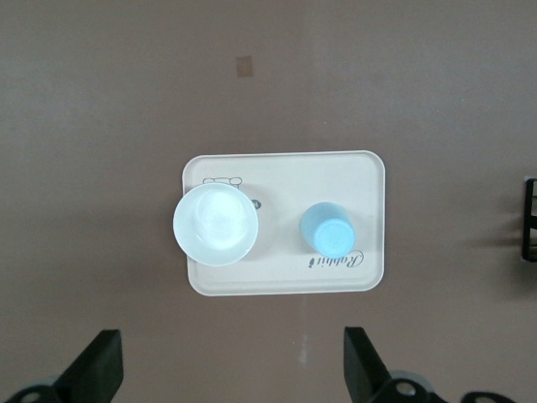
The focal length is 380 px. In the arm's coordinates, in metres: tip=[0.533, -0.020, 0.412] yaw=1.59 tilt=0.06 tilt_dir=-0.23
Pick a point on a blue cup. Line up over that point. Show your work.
Blue cup: at (329, 229)
Spot straight below the gripper: (255, 194)
Error right in the picture ≈ 0.099 m
Error up in the picture ≈ -0.036 m
Picture right, in the arm's axes = (cos(yaw), sin(yaw)) = (cos(1.59), sin(1.59)) = (-0.019, 1.000)
Picture up, in the arm's axes = (-sin(yaw), cos(yaw)) = (-1.000, -0.019)
Move = error right × picture right + error up × picture up = 0.099 × (-0.019, 1.000) + (-0.036) × (-1.000, -0.019) = (0.034, 0.100) m
New position = tip + move = (0.533, -0.020) + (0.034, 0.100) = (0.567, 0.080) m
Length of the move = √(0.034² + 0.100²) = 0.106 m
Lined up already (within 0.02 m)? 0.106 ≥ 0.02, so no
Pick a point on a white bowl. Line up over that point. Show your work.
White bowl: at (216, 224)
Spot straight below the gripper: (255, 194)
Error right in the picture ≈ -0.060 m
Error up in the picture ≈ -0.042 m
Picture right, in the arm's axes = (cos(yaw), sin(yaw)) = (cos(1.59), sin(1.59)) = (-0.019, 1.000)
Picture up, in the arm's axes = (-sin(yaw), cos(yaw)) = (-1.000, -0.019)
Move = error right × picture right + error up × picture up = -0.060 × (-0.019, 1.000) + (-0.042) × (-1.000, -0.019) = (0.043, -0.059) m
New position = tip + move = (0.533, -0.020) + (0.043, -0.059) = (0.576, -0.079) m
Length of the move = √(0.043² + (-0.059)²) = 0.073 m
Lined up already (within 0.02 m)? 0.073 ≥ 0.02, so no
